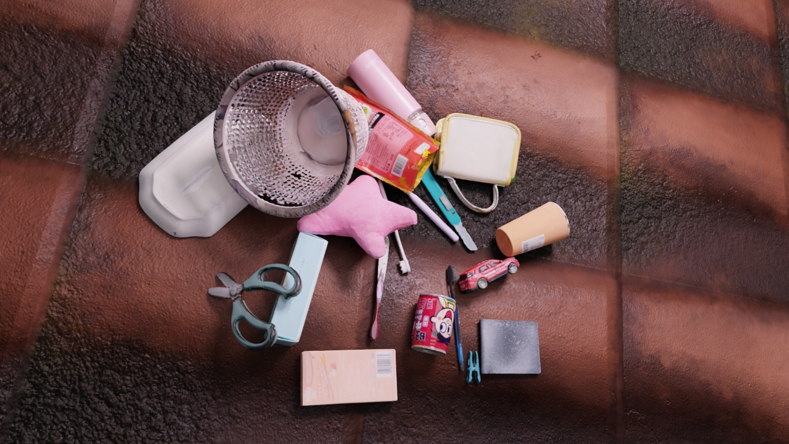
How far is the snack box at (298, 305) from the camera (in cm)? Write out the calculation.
Opposite edges: (313, 235), (280, 344)
Physical span: about 18.4 cm
Span in the image = sqrt((313 - 280)^2 + (344 - 235)^2) = 114 px
Focal length: about 570 px
Distance = focal length * physical span / span in the image = 570 * 18.4 / 114 = 92.0 cm
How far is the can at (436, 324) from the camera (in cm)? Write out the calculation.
Opposite edges: (433, 294), (434, 354)
Physical span: about 10.3 cm
Span in the image = sqrt((434 - 433)^2 + (354 - 294)^2) = 60 px
Distance = focal length * physical span / span in the image = 570 * 10.3 / 60 = 97.8 cm
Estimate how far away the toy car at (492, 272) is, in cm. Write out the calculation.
Opposite edges: (459, 288), (516, 259)
Physical span: about 11.8 cm
Span in the image = sqrt((516 - 459)^2 + (288 - 259)^2) = 64 px
Distance = focal length * physical span / span in the image = 570 * 11.8 / 64 = 105.1 cm
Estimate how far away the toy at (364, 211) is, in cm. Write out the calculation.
Opposite edges: (307, 233), (369, 175)
Physical span: about 14.6 cm
Span in the image = sqrt((369 - 307)^2 + (233 - 175)^2) = 85 px
Distance = focal length * physical span / span in the image = 570 * 14.6 / 85 = 97.9 cm
